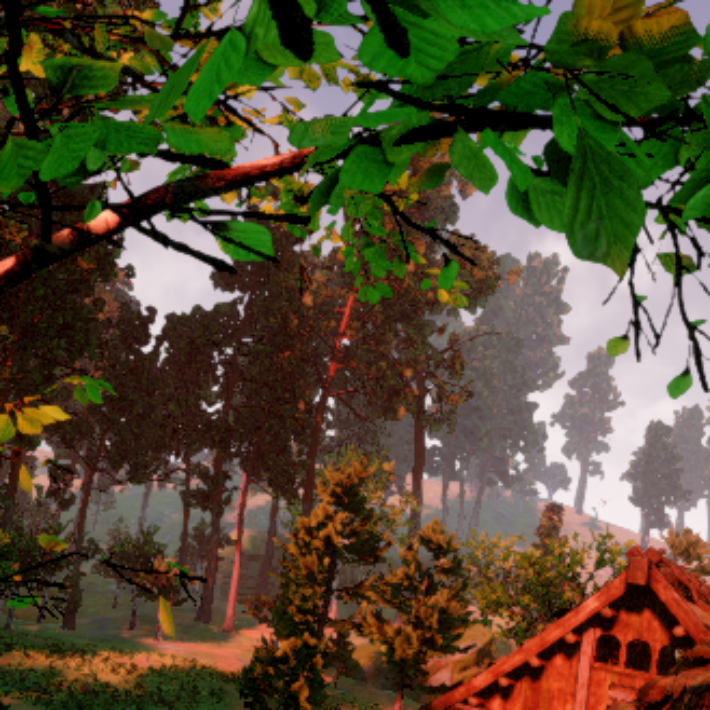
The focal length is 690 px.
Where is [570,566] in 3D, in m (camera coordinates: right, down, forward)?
(9.06, 9.23, 30.10)

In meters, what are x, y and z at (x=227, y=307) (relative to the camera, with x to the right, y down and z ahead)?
(-10.65, -3.56, 56.48)

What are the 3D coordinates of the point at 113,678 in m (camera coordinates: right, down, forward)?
(-10.43, 13.89, 26.71)

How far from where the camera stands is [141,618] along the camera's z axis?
160 feet

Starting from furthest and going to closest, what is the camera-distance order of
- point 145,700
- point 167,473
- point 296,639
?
point 167,473
point 145,700
point 296,639

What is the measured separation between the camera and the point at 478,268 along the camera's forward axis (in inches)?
2573

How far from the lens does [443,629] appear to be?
25334mm

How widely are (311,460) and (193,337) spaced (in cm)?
1400

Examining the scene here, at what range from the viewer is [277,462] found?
53.4 m

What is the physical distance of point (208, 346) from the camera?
53.6 metres

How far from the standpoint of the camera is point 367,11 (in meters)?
1.71

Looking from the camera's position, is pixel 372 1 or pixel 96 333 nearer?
pixel 372 1

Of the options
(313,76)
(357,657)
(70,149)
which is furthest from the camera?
(357,657)

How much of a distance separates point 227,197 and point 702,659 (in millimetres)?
10029

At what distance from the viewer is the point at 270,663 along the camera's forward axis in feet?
63.4

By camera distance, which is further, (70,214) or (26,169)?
(70,214)

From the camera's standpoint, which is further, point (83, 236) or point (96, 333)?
point (96, 333)

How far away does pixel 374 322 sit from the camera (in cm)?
5900

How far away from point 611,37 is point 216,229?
1765 millimetres

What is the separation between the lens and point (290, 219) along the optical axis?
2587mm

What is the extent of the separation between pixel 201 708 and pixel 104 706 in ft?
14.6

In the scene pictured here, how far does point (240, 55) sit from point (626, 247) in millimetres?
1205

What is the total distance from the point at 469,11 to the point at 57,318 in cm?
4051
